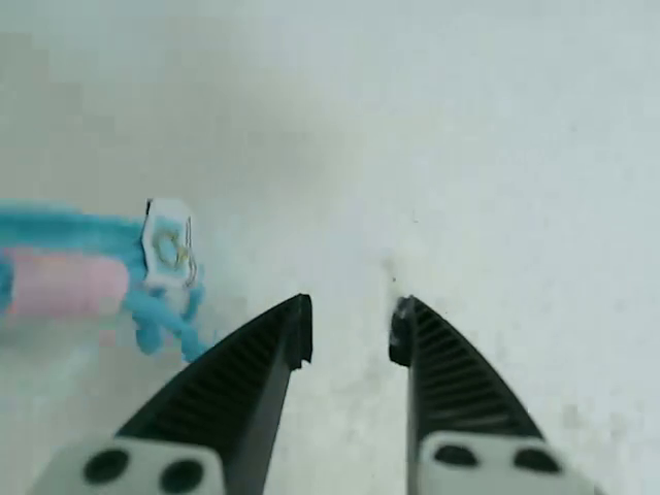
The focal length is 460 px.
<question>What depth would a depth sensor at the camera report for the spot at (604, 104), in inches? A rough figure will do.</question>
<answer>approx. 9 inches</answer>
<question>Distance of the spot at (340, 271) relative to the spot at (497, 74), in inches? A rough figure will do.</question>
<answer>approx. 5 inches</answer>
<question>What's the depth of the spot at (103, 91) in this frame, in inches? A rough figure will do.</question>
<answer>approx. 10 inches</answer>
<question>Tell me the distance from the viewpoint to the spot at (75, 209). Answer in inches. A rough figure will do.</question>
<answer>approx. 10 inches</answer>
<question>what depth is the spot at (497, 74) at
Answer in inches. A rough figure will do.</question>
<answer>approx. 9 inches</answer>
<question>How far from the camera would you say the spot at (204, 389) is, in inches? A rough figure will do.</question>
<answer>approx. 4 inches</answer>
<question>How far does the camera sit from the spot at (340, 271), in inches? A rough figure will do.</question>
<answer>approx. 9 inches</answer>
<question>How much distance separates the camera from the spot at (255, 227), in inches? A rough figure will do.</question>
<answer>approx. 9 inches</answer>
